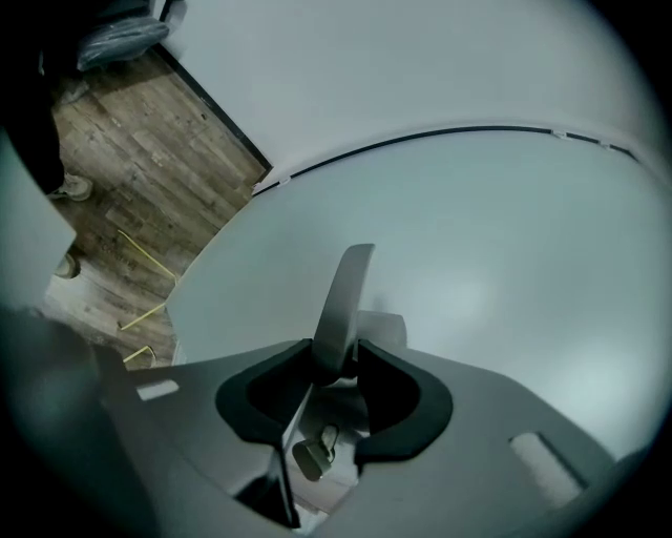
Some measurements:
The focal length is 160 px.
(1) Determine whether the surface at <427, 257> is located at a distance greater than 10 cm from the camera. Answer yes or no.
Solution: yes
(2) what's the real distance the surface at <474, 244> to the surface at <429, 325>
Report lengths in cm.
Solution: 15.7 cm
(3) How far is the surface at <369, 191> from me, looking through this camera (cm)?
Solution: 39.7 cm
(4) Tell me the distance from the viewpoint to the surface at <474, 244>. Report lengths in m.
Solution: 0.215 m
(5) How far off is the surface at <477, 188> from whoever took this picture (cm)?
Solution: 25.8 cm
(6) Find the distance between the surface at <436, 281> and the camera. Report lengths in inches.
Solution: 8.6 in
